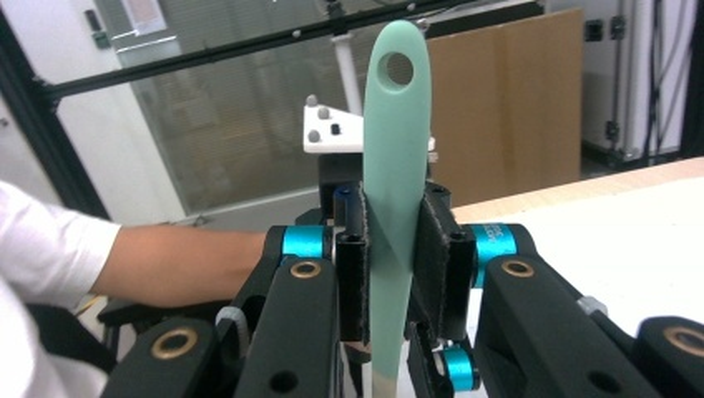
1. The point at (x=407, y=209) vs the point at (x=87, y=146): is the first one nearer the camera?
Yes.
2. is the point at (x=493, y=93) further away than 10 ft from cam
No.
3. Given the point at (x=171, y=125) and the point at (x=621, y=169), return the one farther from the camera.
The point at (x=171, y=125).
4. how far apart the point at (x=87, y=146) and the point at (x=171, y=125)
2.0 ft.
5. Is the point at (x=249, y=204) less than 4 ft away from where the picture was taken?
No.
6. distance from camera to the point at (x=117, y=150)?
8.3 ft.
